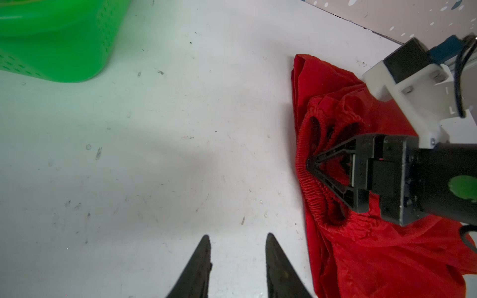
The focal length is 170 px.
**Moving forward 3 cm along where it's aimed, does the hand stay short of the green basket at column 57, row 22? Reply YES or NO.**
YES.

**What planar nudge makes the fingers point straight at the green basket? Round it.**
Adjust 10 cm to the left and 10 cm up.

